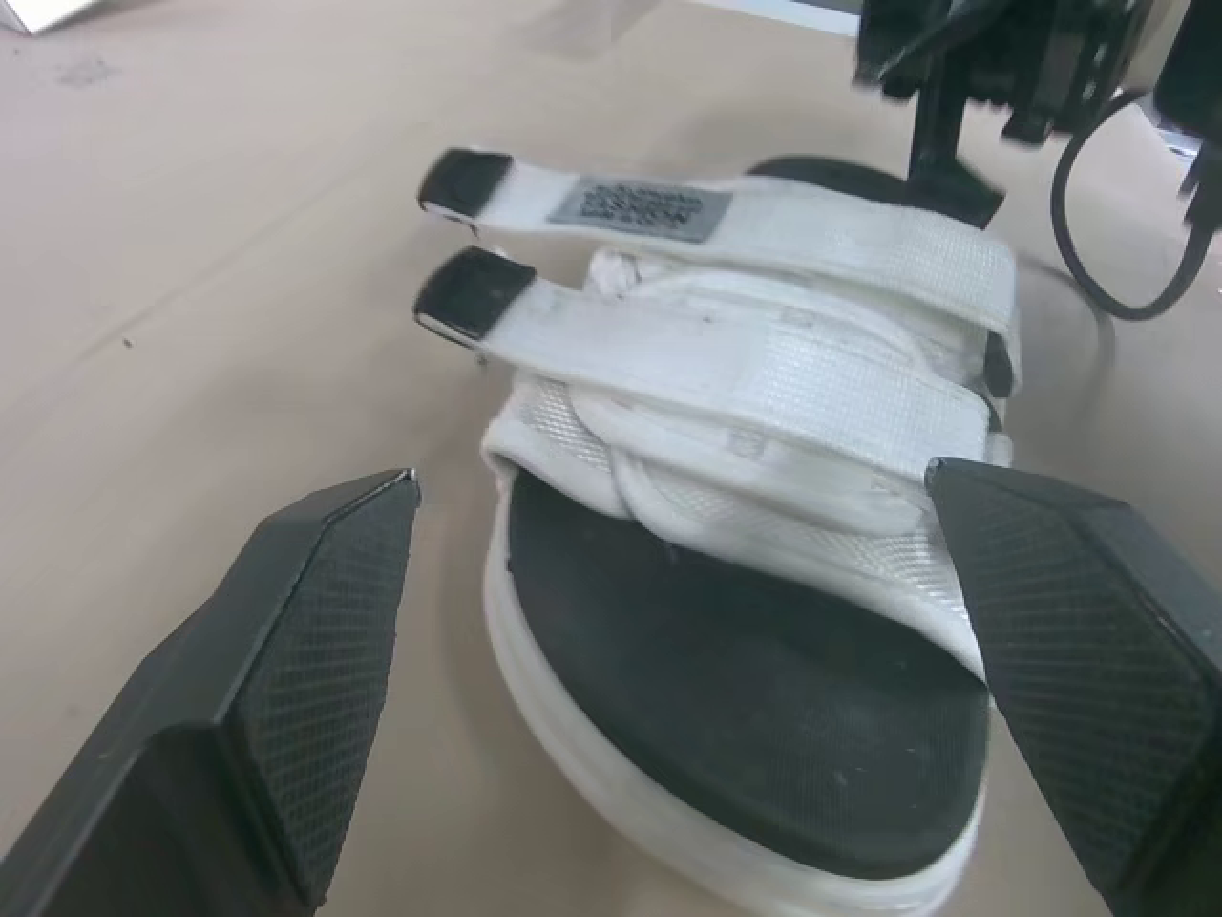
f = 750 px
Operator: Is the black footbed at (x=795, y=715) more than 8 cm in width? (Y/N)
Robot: N
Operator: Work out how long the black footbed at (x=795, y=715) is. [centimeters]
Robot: Roughly 7.8 cm at its longest.
